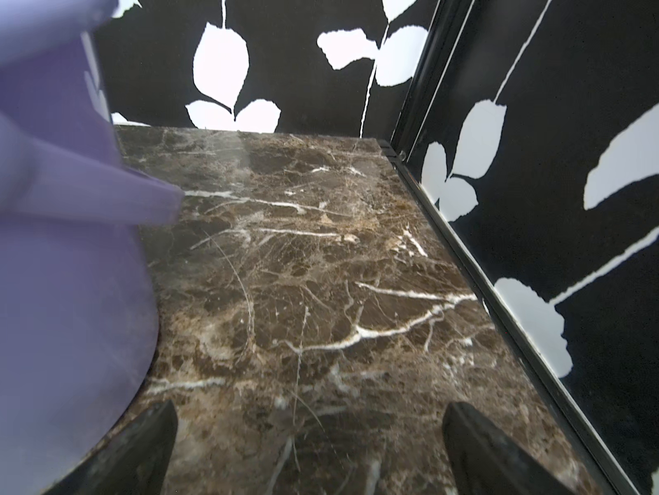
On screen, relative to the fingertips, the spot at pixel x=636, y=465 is lower.
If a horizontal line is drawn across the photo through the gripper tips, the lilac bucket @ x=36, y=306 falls above it.
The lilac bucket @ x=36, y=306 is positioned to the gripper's left.
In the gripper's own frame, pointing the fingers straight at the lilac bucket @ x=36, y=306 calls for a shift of 83 mm left and 37 mm up.
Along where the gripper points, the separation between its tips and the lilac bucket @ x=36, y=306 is 6 mm.
